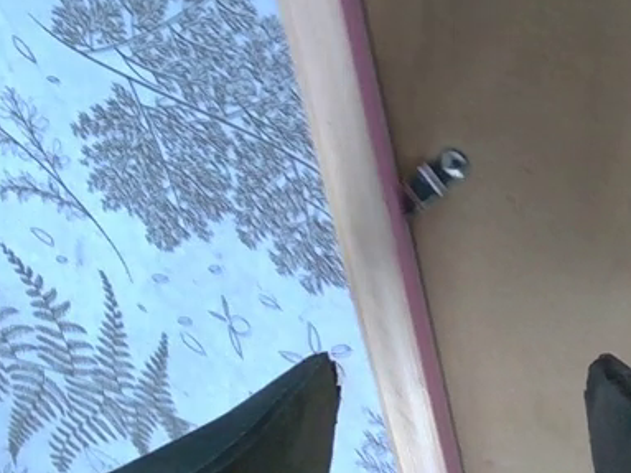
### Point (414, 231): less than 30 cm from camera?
yes

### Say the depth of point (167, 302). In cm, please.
24.0 cm.

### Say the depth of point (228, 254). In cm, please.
Roughly 22.2 cm.

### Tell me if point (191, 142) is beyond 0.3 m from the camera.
no

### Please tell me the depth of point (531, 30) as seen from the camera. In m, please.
The depth is 0.153 m.

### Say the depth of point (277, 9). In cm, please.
It's 18.7 cm away.

